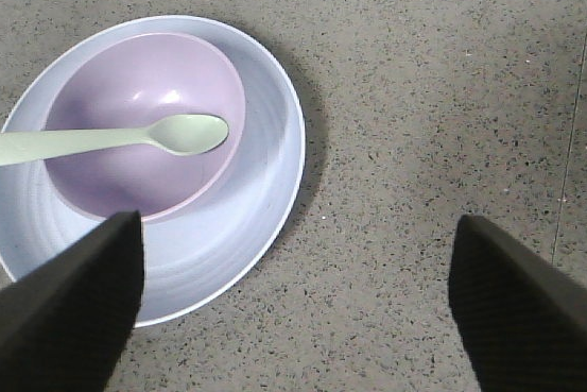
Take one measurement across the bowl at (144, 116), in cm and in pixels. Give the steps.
True span ≈ 13.2 cm
Edge pixels: (144, 34), (144, 220)
Span in pixels = 220 − 34 = 186 px
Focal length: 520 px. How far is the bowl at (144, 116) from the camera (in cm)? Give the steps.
Depth = focal length × true span / span in pixels = 520 × 13.2 / 186 = 36.9 cm
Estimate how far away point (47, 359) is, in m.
0.074
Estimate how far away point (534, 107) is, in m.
0.367
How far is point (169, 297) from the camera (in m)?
0.324
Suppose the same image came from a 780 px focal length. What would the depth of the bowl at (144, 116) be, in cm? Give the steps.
Depth = focal length × true span / span in pixels = 780 × 13.2 / 186 = 55.4 cm
